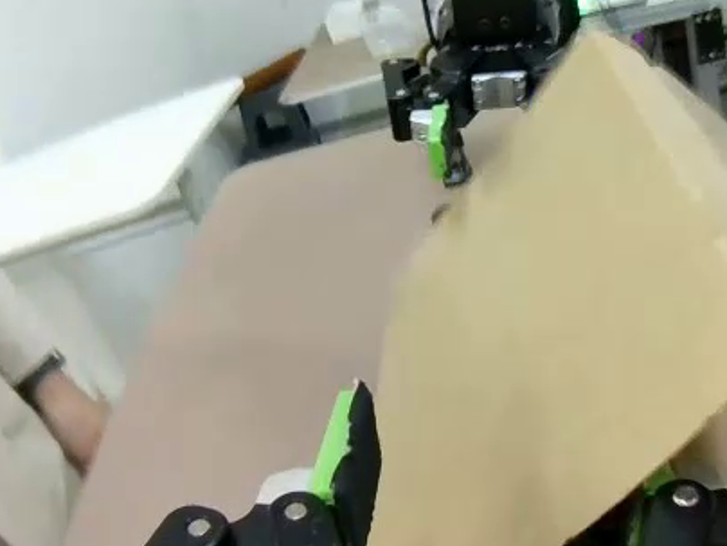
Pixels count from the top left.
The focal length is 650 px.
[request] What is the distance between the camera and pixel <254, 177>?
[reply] 0.82 m
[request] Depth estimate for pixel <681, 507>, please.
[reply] 0.09 m
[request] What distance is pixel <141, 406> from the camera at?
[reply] 0.50 m
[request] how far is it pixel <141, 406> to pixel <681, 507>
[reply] 0.48 m
